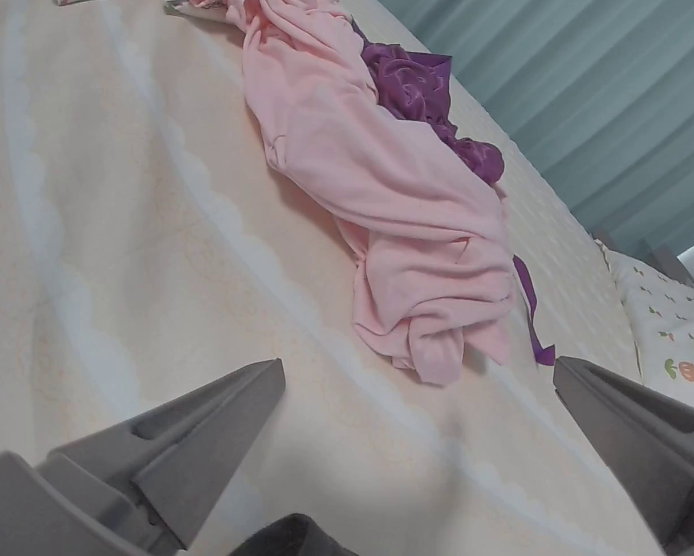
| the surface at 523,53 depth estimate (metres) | 0.836 |
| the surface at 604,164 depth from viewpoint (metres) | 0.872 |
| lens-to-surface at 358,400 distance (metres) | 0.137 |
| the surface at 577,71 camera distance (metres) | 0.746 |
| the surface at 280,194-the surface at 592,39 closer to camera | surface at 280,194 |
